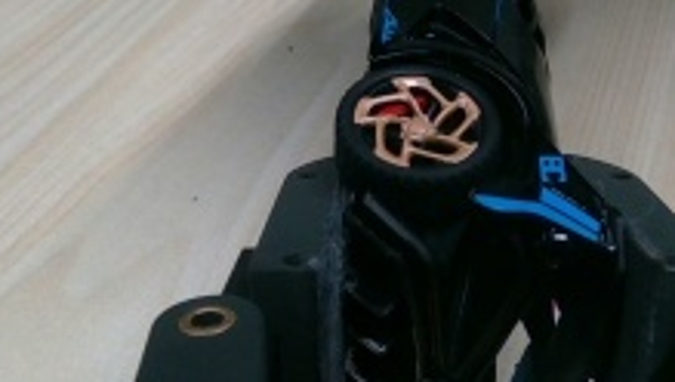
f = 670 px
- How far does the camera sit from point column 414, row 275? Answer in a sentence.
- Point column 414, row 275 has a depth from the camera of 3.3 inches.
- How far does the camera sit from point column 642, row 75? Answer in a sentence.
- Point column 642, row 75 has a depth from the camera of 7.4 inches.
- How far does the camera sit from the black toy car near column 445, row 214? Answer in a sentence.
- The black toy car near column 445, row 214 has a depth from the camera of 3.2 inches.
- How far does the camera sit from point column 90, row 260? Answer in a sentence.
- Point column 90, row 260 has a depth from the camera of 6.1 inches.
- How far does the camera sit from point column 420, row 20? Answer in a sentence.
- Point column 420, row 20 has a depth from the camera of 3.5 inches.
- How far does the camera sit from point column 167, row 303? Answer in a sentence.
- Point column 167, row 303 has a depth from the camera of 5.8 inches.
